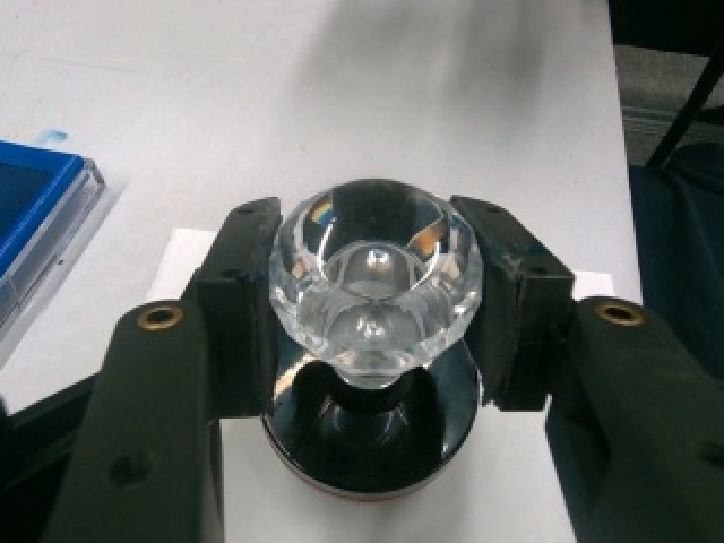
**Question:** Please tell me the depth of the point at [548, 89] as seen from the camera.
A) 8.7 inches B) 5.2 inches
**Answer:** A

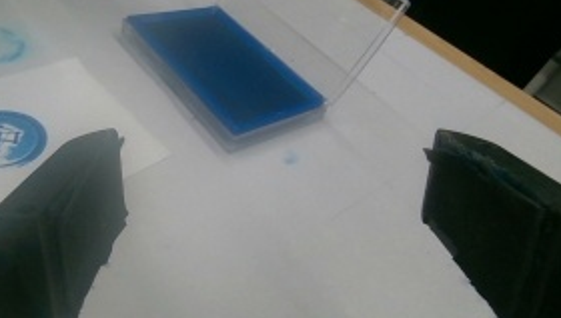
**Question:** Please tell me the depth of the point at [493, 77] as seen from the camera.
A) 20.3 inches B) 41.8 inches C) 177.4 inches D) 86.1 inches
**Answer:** A

